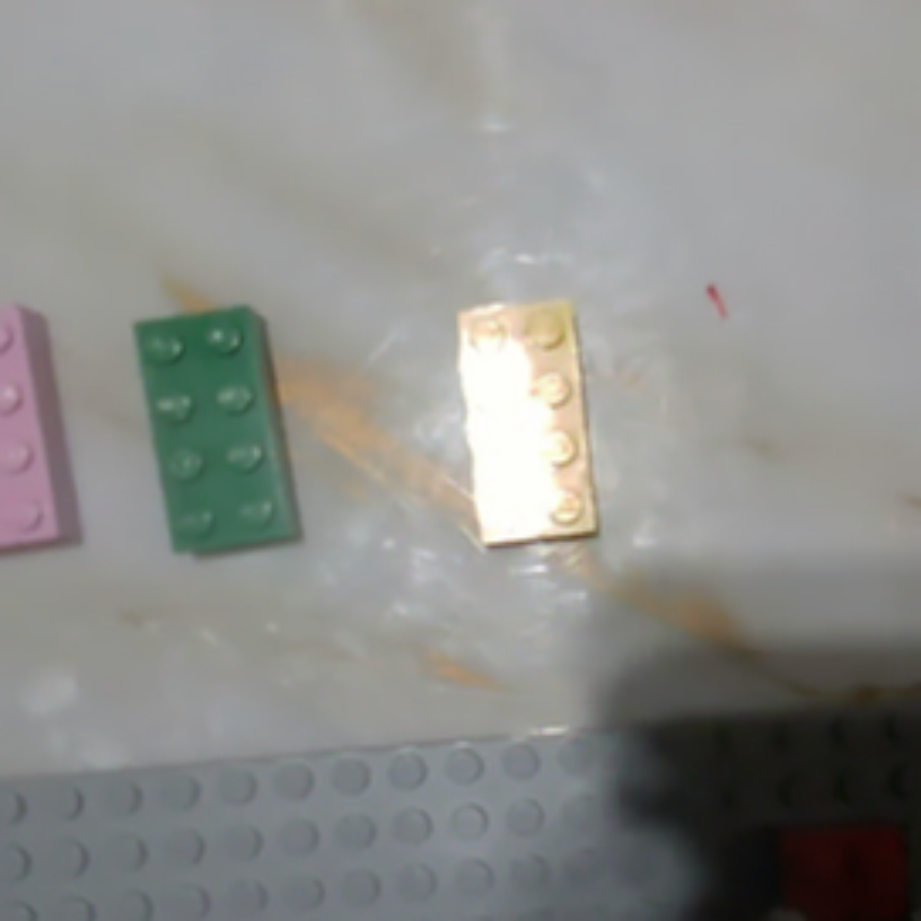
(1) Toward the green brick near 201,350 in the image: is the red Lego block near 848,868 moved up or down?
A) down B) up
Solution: B
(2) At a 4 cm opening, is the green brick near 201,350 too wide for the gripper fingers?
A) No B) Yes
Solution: A
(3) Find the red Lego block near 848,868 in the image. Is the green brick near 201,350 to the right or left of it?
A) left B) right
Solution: A
